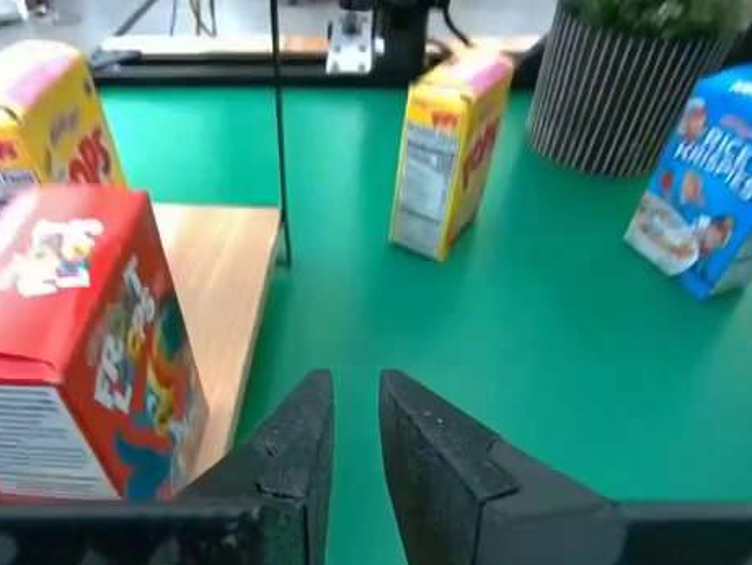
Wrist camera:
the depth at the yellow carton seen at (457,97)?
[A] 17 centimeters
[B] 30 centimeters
B
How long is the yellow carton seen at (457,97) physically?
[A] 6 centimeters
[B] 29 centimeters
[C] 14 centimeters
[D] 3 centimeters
C
